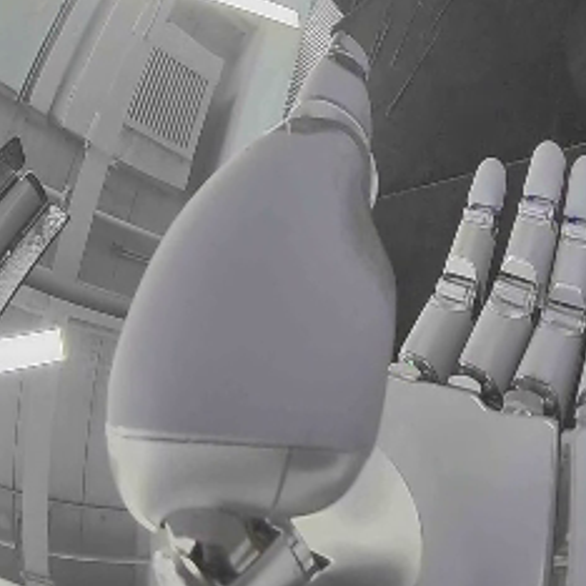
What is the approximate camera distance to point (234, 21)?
1.943 metres

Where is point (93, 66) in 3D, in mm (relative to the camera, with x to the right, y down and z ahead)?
(-1099, -849, 1521)

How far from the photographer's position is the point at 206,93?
1803mm

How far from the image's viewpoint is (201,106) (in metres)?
1.792

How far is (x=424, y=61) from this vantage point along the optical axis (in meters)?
0.739

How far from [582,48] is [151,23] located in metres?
1.847

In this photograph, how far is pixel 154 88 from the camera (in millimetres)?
1627

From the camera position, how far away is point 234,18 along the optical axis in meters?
1.937

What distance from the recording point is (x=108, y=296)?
1524mm

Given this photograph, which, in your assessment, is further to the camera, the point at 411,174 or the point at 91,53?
the point at 91,53

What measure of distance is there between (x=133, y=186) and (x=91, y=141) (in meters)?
0.340

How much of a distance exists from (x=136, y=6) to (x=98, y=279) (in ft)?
3.865

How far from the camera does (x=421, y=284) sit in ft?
2.289

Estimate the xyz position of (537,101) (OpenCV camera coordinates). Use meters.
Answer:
(0.475, -0.286, 0.510)

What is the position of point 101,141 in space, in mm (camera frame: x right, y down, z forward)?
(-917, -497, 1448)

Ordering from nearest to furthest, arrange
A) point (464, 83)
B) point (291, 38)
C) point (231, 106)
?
point (464, 83) < point (291, 38) < point (231, 106)

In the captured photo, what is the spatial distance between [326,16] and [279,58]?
487 mm

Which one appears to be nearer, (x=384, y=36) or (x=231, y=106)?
(x=384, y=36)

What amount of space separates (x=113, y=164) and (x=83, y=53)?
21.20 inches

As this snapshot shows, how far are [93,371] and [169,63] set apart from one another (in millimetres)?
1359

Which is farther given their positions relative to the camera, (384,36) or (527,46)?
(384,36)

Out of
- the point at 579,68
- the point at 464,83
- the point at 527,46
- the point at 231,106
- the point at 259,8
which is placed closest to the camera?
the point at 579,68

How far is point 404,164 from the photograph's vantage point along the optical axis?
76.4 centimetres
